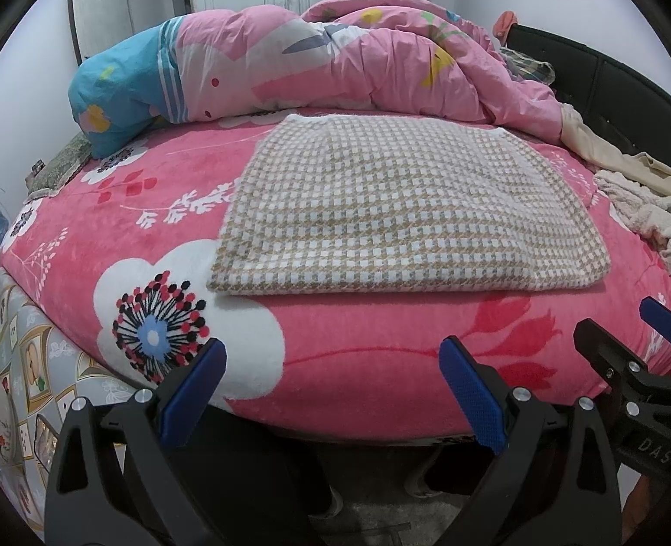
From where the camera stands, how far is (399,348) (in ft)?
0.66

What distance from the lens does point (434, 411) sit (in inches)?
7.40

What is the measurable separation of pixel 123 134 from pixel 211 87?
0.33 meters

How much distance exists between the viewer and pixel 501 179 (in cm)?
26.7

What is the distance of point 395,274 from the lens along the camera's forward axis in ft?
0.69

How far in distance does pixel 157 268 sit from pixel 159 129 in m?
0.58

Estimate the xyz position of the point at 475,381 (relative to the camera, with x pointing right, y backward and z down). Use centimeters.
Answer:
(4.9, -7.9, 3.8)

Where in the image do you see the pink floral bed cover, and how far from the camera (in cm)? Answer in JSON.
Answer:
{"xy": [375, 360], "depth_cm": 19.7}

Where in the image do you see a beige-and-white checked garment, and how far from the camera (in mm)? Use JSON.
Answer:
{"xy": [401, 208], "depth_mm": 231}

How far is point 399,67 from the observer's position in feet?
1.36

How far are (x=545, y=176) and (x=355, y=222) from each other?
0.30 m

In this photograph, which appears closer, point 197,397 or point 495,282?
point 197,397

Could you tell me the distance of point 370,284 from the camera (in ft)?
0.70

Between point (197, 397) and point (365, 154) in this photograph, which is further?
point (365, 154)

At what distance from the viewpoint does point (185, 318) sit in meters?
0.21

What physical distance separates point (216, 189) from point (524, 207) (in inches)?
15.43

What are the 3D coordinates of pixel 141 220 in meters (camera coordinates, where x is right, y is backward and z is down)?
(-0.271, -0.296, -0.072)

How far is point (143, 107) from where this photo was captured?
0.43 metres

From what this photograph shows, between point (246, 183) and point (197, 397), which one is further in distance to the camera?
point (246, 183)
